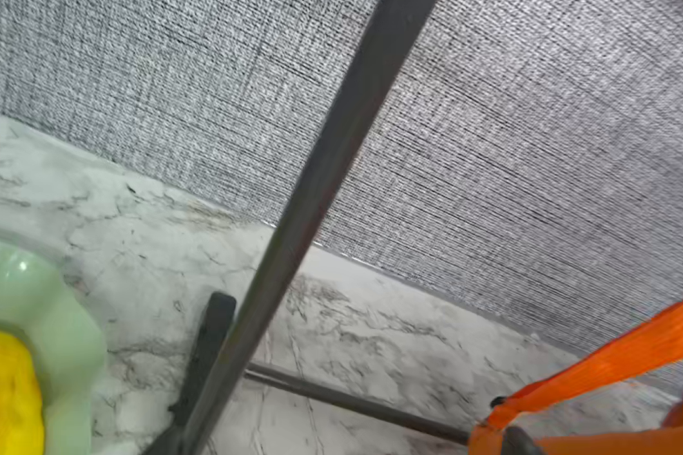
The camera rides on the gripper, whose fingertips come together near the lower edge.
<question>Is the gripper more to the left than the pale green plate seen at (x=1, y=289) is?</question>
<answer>No.</answer>
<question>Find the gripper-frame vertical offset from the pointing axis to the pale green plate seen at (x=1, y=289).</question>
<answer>98 mm down.</answer>
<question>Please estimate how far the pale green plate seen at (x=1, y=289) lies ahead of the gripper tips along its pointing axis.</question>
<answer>Around 179 mm.</answer>
